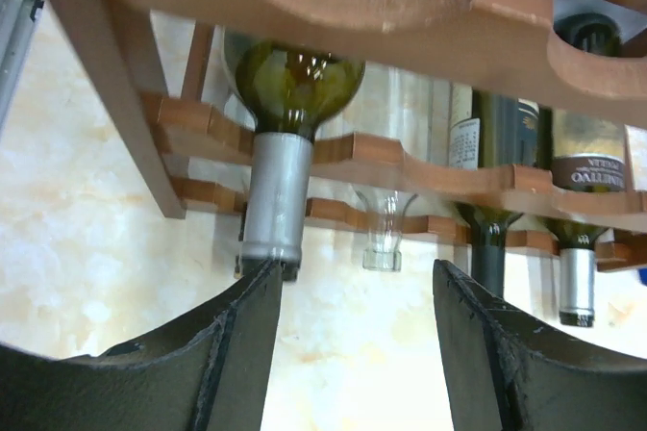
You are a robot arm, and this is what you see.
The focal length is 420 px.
### jaws left of the green wine bottle seen at (294, 83)?
No

### If the gripper were moved 0.047 m forward, would its fingertips stop short of the green wine bottle seen at (294, 83)?
Yes

